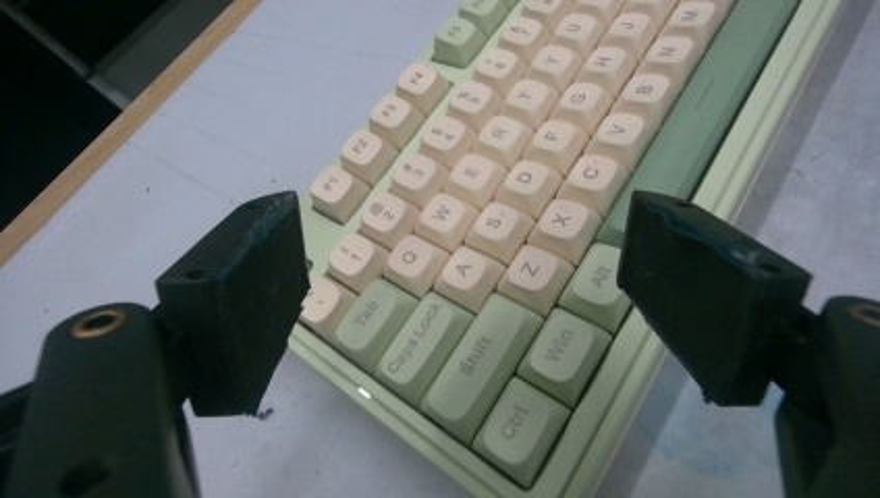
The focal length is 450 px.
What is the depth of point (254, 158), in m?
0.26
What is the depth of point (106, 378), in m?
0.06
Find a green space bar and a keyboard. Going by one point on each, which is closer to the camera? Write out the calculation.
Green space bar: at (679, 154), depth ≈ 13.7 cm
Keyboard: at (569, 102), depth ≈ 15.9 cm
Comparison: 13.7 < 15.9
Closer to the camera: green space bar
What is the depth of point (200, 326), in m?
0.07
